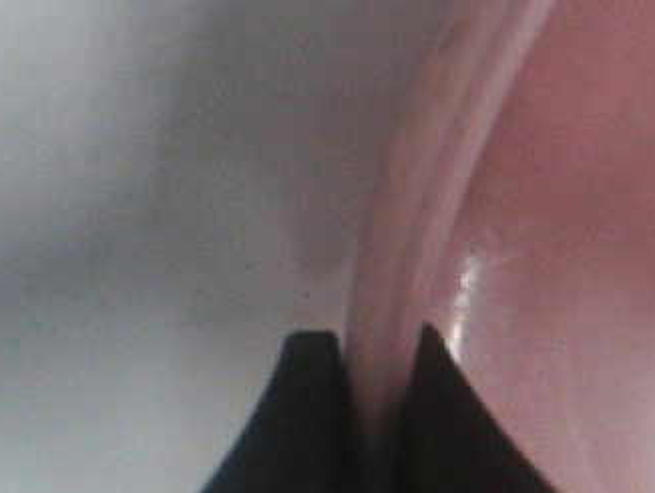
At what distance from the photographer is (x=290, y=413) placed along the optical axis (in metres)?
0.10

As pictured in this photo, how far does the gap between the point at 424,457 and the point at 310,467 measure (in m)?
0.01

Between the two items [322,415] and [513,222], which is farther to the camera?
[513,222]

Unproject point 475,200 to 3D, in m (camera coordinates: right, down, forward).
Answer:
(0.017, -0.005, 0.119)

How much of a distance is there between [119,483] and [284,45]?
6.3 cm

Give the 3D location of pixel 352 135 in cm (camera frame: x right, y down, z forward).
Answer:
(0.3, -1.4, 12.8)

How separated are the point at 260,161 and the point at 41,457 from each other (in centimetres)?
4.9

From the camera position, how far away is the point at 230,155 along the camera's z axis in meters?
0.13

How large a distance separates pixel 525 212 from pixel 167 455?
5.9 cm

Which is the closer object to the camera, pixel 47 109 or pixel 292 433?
pixel 292 433

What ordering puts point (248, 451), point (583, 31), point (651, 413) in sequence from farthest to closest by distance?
point (651, 413) → point (583, 31) → point (248, 451)

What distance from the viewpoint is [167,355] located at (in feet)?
0.44

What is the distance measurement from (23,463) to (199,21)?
62 millimetres

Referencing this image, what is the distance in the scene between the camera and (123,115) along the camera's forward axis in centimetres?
12.2

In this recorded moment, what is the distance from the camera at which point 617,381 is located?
13.6cm

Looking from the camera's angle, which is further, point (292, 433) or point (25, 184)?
point (25, 184)

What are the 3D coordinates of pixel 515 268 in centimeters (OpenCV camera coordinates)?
(2.3, 0.3, 12.4)

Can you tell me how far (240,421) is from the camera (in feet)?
0.46

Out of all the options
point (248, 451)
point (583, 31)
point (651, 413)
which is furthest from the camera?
point (651, 413)

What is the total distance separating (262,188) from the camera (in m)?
0.13

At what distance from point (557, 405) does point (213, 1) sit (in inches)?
2.67

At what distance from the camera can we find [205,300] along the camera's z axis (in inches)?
5.22

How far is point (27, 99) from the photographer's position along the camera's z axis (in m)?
0.12
